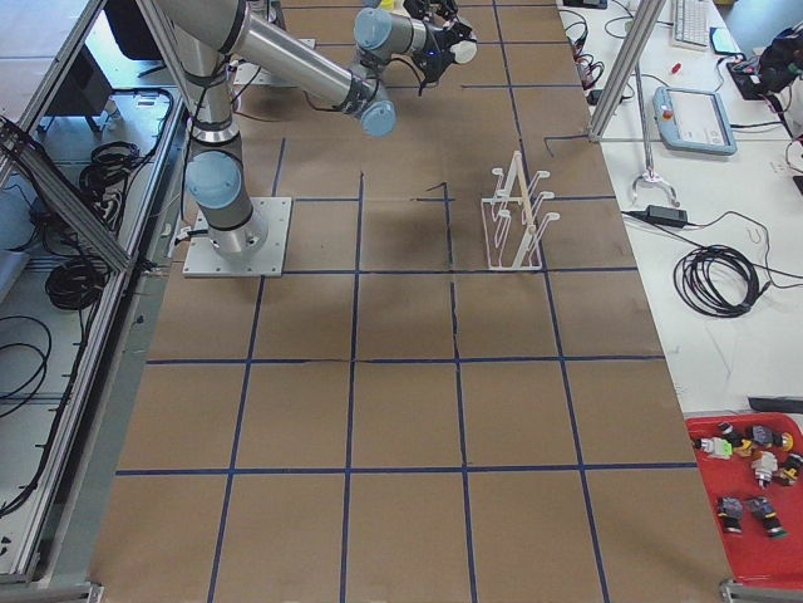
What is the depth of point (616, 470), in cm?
93.8
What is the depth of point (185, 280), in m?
1.17
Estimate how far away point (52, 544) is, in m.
1.60
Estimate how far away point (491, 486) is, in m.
0.93
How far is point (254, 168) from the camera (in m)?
1.36
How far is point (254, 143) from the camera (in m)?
1.41
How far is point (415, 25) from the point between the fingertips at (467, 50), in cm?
21.7
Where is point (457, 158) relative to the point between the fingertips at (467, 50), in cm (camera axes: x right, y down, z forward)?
0.1, 20.9, 21.2
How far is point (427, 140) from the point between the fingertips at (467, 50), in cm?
30.1
